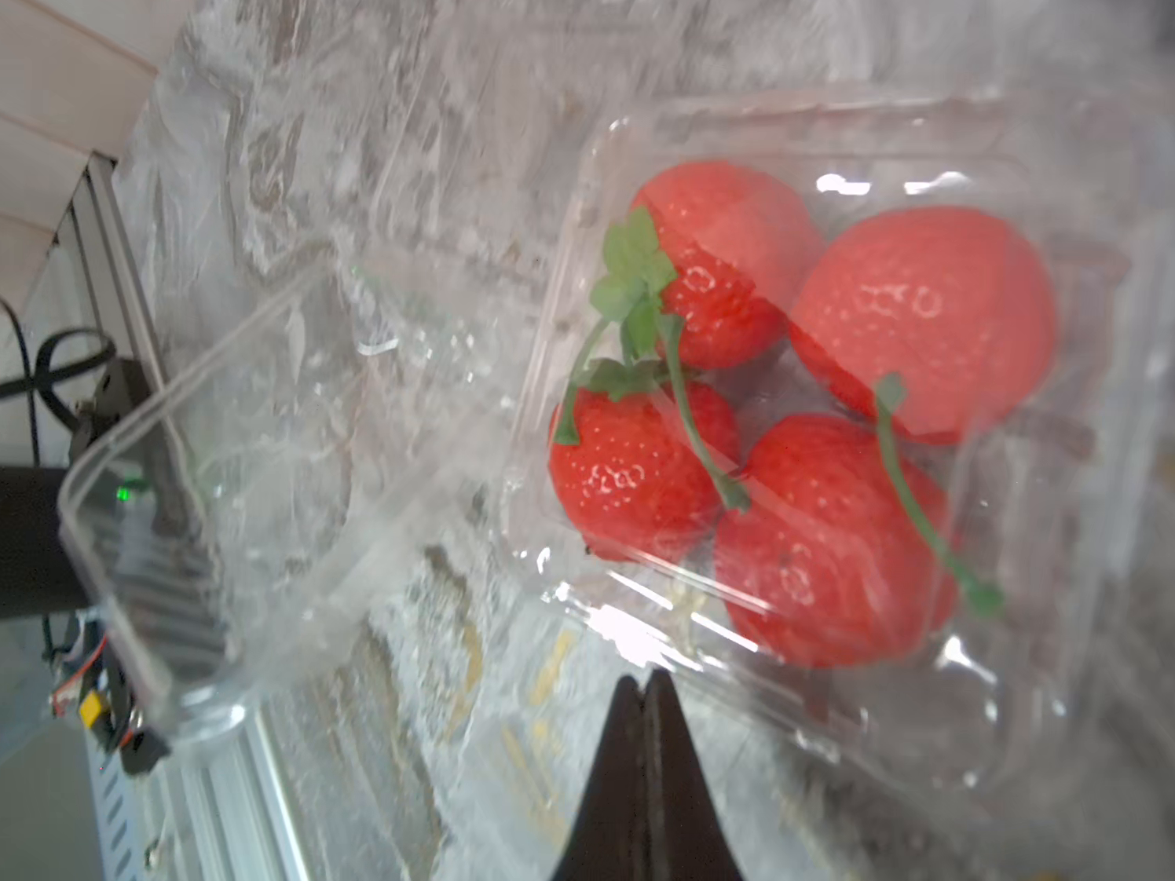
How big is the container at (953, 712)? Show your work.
Real size: about 13.2 cm
Opposite edges: (772, 722), (907, 91)
Size in pixels = sqrt((907 - 772)^2 + (722 - 91)^2) = 645 px
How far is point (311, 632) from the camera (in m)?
0.19
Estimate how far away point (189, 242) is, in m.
0.29
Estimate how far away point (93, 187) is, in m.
0.38
